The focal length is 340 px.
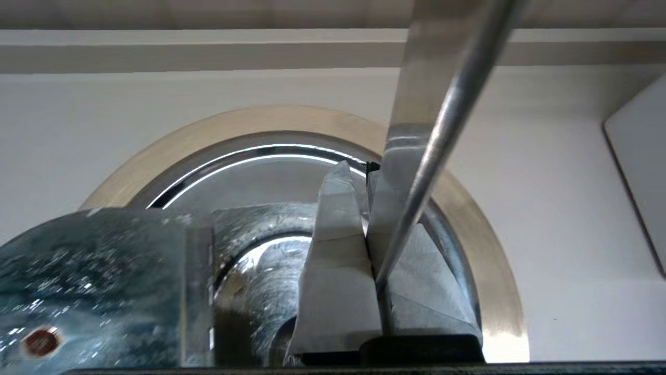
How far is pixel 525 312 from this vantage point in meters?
0.22

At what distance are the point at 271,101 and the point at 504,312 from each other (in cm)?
22.5

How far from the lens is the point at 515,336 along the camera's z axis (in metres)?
0.21

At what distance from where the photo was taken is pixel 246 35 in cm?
25.2

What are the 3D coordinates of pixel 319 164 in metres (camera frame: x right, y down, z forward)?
(-0.011, -0.017, 0.243)

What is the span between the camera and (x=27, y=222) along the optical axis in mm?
209

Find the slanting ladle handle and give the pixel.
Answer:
(442, 120)

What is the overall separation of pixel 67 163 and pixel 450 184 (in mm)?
269

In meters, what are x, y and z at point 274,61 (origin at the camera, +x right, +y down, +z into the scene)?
(-0.048, -0.101, 0.268)

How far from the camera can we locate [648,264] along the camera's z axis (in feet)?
0.78

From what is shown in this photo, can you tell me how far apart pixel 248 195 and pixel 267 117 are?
0.06 meters

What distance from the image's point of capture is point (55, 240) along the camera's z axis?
148 mm

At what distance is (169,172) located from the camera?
0.23m

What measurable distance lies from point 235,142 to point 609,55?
13.27 inches

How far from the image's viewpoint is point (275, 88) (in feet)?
0.88
